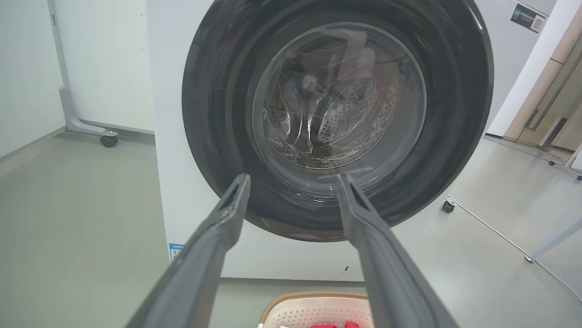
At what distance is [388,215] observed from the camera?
1.414 ft

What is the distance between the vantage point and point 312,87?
0.376 metres

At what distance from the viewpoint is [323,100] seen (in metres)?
0.392

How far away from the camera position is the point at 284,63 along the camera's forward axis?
1.094ft

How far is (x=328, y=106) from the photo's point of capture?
399 millimetres

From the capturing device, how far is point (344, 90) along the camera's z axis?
38.3 cm

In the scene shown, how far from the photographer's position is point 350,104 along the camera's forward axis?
15.67 inches

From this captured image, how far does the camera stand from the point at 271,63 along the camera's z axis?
316 millimetres
